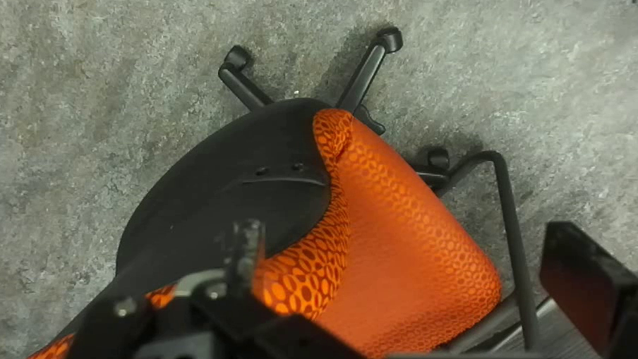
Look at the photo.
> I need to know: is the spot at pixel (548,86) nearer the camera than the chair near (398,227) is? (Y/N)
N
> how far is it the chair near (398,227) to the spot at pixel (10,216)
1176 mm
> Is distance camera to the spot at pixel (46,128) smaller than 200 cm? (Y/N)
Y
